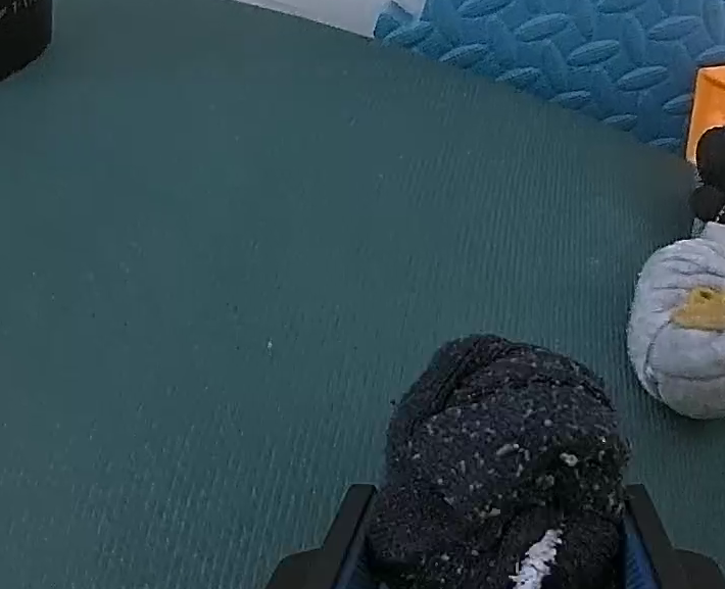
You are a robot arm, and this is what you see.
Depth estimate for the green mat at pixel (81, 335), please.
Roughly 0.149 m from the viewpoint.
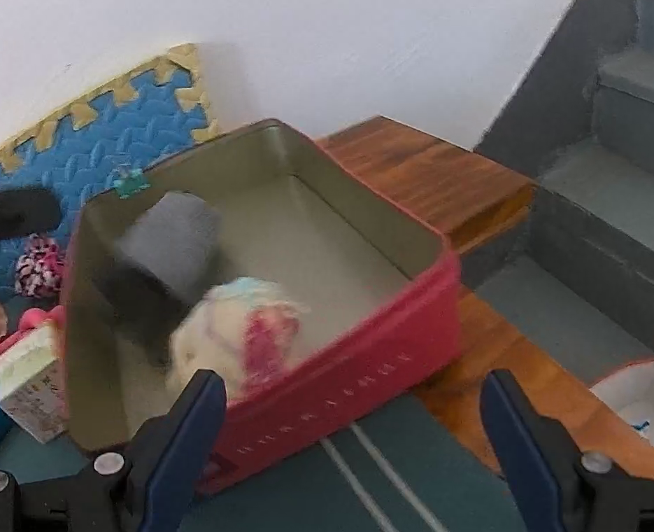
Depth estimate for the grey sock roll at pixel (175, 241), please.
Roughly 0.253 m from the viewpoint.
